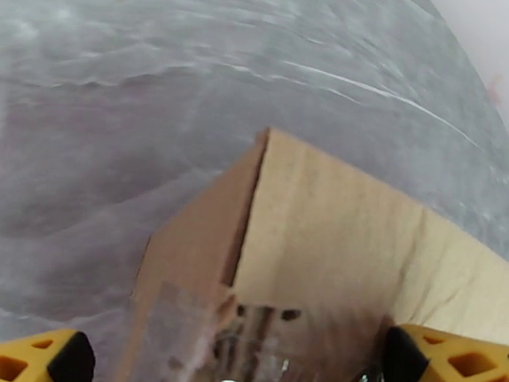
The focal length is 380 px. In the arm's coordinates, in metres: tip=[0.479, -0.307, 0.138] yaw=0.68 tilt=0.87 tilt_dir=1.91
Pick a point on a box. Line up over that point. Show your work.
Box: pixel (318, 245)
Where the gripper would land: (248, 350)
Gap right in the image ≈ 0.008 m
Gap up in the image ≈ 0.027 m
Image right, in the arm's axes = (cos(yaw), sin(yaw)) = (cos(0.68), sin(0.68)) = (0.778, 0.629)
Image up, in the arm's axes = (-sin(yaw), cos(yaw)) = (-0.629, 0.778)
Move = gap right * image right + gap up * image up = 0.008 * (0.778, 0.629) + 0.027 * (-0.629, 0.778) = (-0.011, 0.026) m
New position = tip + move = (0.479, -0.307) + (-0.011, 0.026) = (0.468, -0.281) m
Length of the move = sqrt((-0.011)^2 + 0.026^2) = 0.028 m
Lined up before moving (within 0.02 m)? 0.028 >= 0.02, so no
